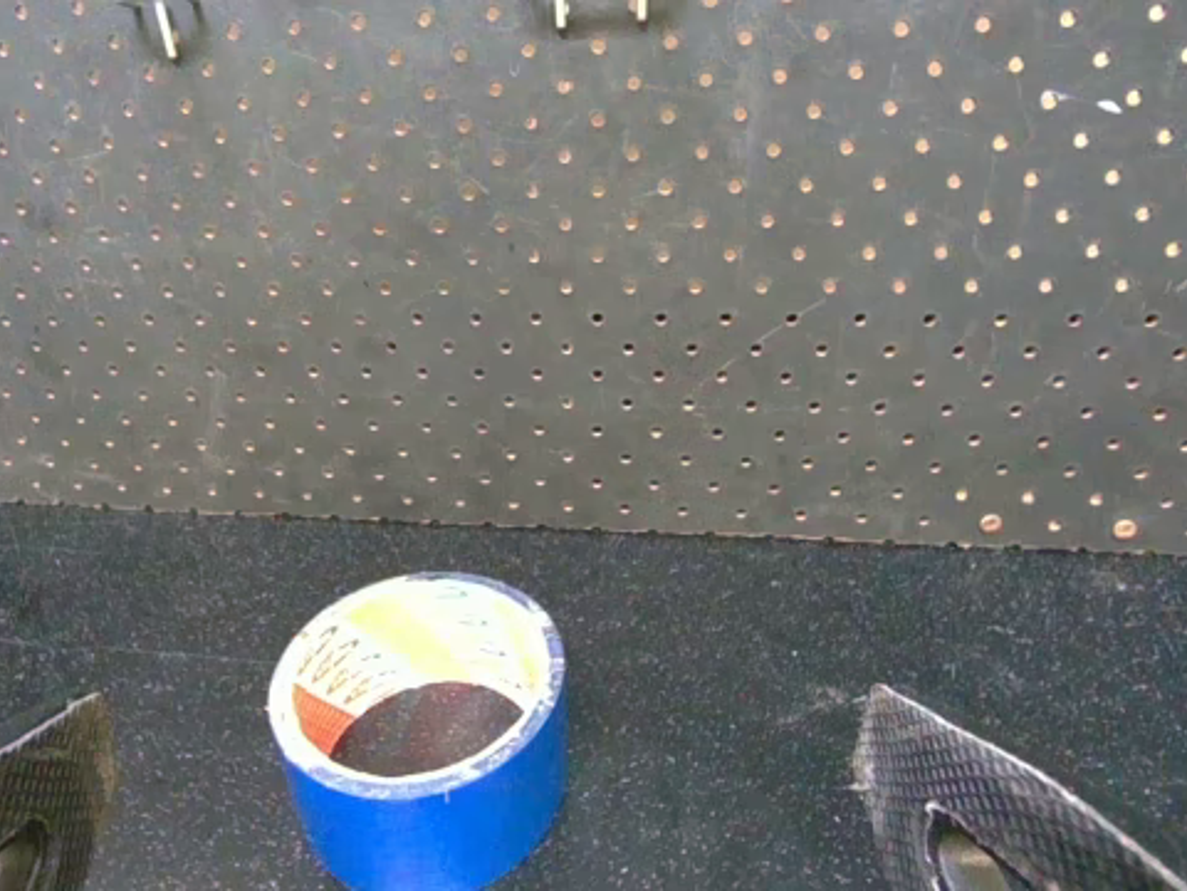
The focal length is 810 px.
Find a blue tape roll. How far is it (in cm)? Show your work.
Location: (426, 830)
Endpoints: (275, 731), (565, 731)
Size in pixels = 565 - 275 = 290 px
Physical size ~ 8.5 cm
Depth = focal length * physical size / size in pixels = 810 * 8.5 / 290 = 23.7 cm
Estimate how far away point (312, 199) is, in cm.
33.7
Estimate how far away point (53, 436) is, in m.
0.42
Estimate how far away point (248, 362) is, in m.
0.38
